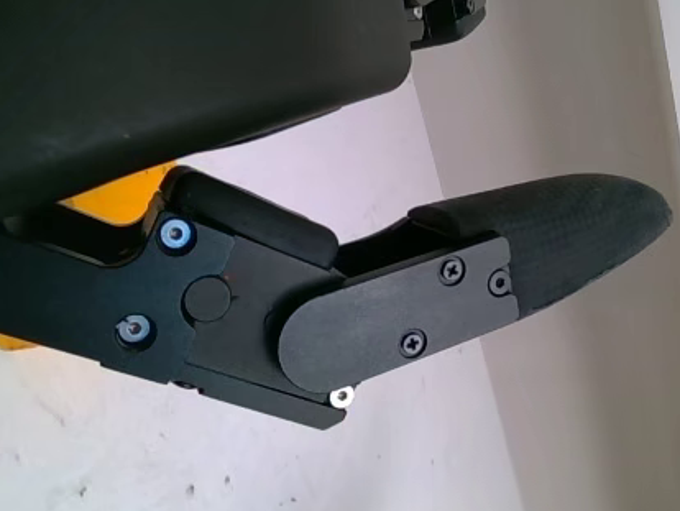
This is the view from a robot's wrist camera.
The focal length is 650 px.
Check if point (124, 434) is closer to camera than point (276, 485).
Yes.

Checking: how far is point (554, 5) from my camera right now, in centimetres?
56 cm.

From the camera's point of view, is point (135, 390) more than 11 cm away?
Yes.

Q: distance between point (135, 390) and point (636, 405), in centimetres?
58 cm.

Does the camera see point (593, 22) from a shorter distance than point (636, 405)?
Yes.

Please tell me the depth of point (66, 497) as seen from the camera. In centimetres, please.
20 cm.

